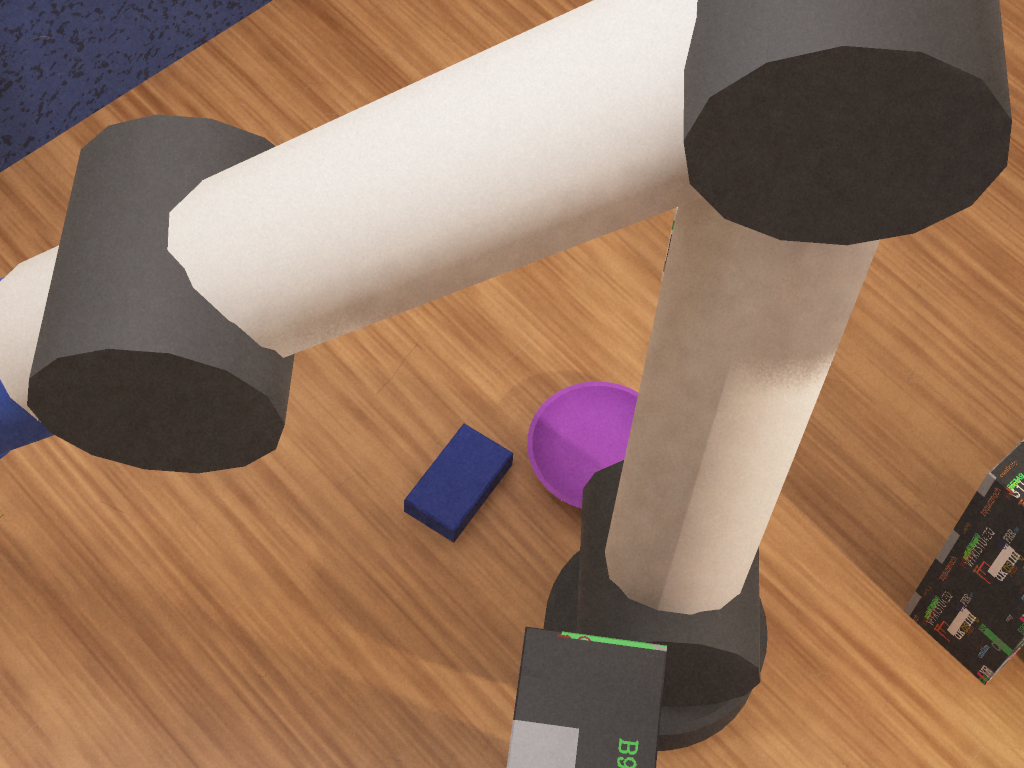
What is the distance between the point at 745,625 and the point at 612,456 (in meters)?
0.20

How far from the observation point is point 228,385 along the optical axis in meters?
0.60

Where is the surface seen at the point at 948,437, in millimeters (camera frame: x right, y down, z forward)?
(260, 32, 1038)

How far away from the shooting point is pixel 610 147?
523 mm

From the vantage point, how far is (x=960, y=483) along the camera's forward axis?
3.357 ft

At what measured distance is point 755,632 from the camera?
0.85 meters

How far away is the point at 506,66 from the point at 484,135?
0.02 m

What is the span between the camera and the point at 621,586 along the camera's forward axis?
84.1cm

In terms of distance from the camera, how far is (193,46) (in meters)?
1.16

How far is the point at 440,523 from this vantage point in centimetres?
98.0

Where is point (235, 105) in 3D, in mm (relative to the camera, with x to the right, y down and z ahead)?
(-181, -182, 1140)

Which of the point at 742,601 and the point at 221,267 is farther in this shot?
the point at 742,601

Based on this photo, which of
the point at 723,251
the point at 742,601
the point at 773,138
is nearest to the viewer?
the point at 773,138

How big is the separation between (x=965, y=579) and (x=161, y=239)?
1.615 ft

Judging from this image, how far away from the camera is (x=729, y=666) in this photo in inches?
33.31

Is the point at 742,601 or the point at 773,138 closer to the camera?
the point at 773,138

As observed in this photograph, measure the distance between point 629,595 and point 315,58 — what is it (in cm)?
49.2
